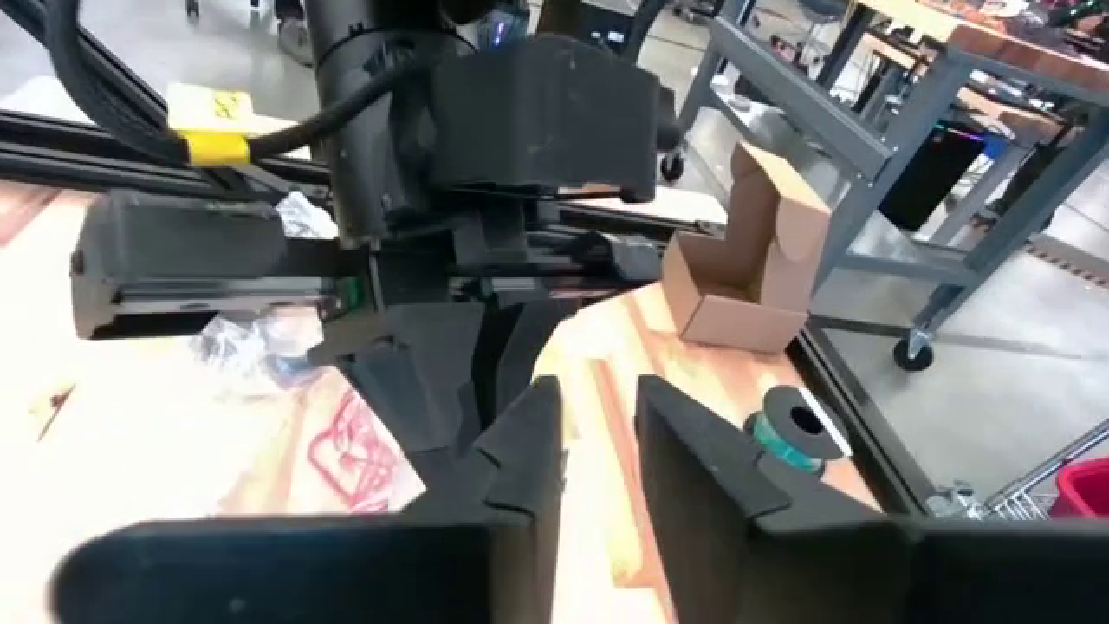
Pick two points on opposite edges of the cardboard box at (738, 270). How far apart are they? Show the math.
Real size ≈ 16.8 cm
Edges: (722, 344), (766, 153)
Size in the image = √((766 - 722)² + (344 - 153)²) = 196 px
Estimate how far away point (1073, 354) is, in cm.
235.5
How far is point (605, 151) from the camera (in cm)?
14.0
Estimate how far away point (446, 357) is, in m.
0.162
